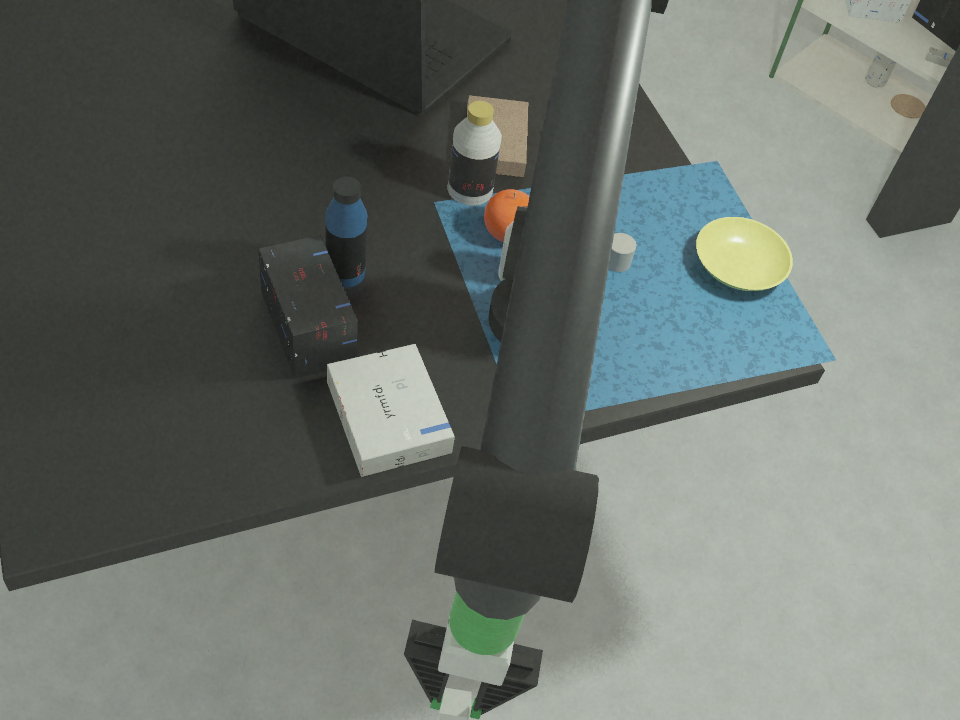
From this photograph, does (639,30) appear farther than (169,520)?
No

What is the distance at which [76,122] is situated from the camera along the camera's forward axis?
1.452 m

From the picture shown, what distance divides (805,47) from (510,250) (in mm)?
2009

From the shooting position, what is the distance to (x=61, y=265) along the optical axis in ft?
4.298

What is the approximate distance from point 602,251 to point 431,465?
19.83 inches

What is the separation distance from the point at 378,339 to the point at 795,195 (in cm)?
156.1

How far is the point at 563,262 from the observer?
735 mm

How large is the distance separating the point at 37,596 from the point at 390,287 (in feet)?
2.936

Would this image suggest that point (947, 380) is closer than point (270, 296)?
No

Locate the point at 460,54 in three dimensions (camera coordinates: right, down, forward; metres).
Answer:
(-0.027, -0.428, 1.596)

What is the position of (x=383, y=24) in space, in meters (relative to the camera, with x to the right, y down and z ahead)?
(-0.121, -0.421, 1.431)

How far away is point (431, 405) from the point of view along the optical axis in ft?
3.960

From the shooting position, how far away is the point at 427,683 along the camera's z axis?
0.884 m

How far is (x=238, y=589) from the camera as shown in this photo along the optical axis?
1.861m

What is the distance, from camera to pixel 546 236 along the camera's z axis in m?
0.744

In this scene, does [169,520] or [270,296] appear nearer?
[169,520]

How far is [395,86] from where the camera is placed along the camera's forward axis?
1511 mm
